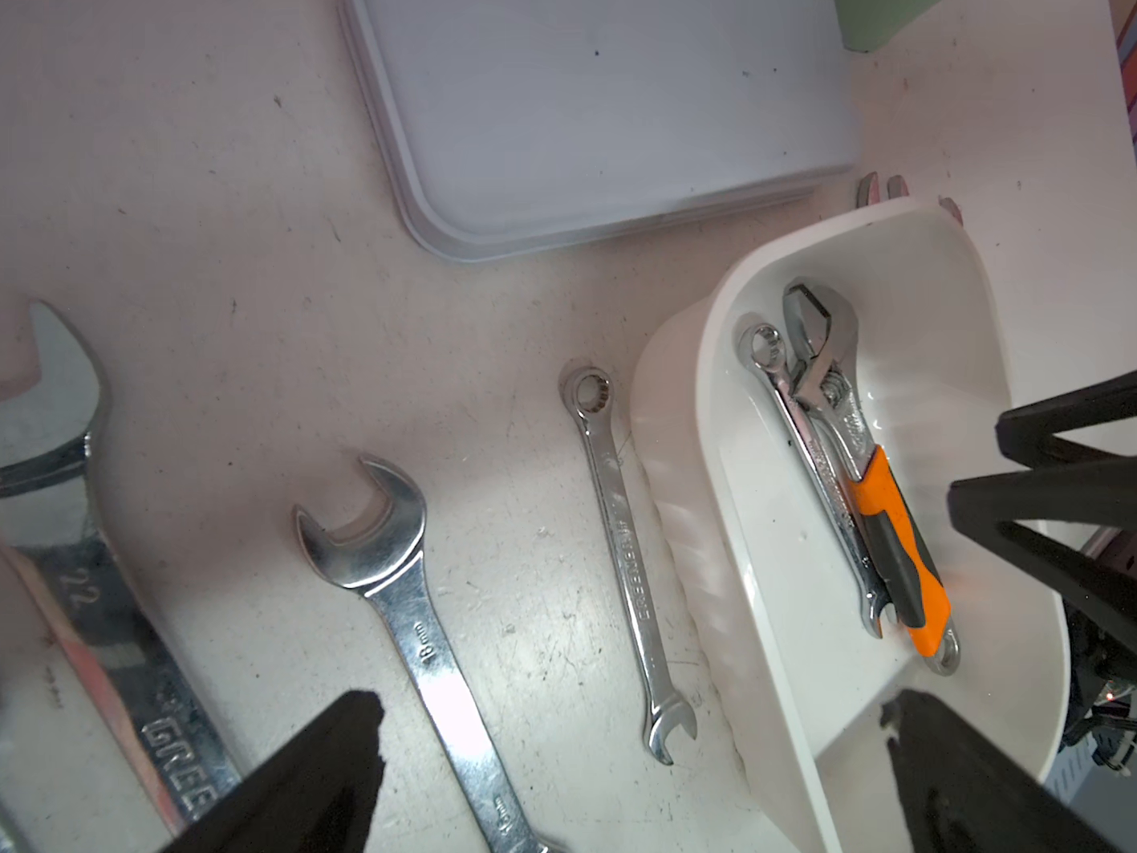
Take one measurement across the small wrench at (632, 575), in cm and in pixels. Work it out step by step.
True size: about 13.9 cm
Edge pixels: (583, 367), (670, 731)
Size in the image = sqrt((670 - 583)^2 + (731 - 367)^2) = 374 px
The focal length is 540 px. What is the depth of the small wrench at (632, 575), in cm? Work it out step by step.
Distance = focal length * true size / size in the image = 540 * 13.9 / 374 = 20.1 cm
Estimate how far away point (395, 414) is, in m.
0.171
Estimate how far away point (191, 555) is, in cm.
14.7
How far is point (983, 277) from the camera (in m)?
0.229
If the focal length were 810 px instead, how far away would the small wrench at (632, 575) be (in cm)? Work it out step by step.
Distance = focal length * true size / size in the image = 810 * 13.9 / 374 = 30.1 cm
